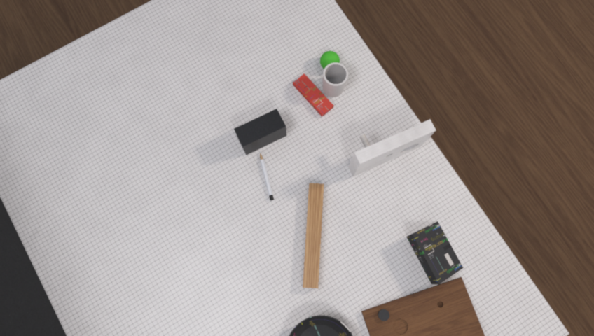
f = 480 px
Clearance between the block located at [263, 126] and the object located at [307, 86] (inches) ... 2.8 inches
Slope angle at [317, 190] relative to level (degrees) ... 0°
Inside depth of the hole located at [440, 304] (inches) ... 0.3 inches
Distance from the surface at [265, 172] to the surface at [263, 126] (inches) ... 3.8 inches
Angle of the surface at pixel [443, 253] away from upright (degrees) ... 54°
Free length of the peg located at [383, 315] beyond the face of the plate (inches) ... 0.3 inches
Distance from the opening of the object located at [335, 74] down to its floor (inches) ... 2.5 inches
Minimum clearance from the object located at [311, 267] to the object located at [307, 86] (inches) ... 5.7 inches
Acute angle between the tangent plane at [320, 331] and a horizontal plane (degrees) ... 0°
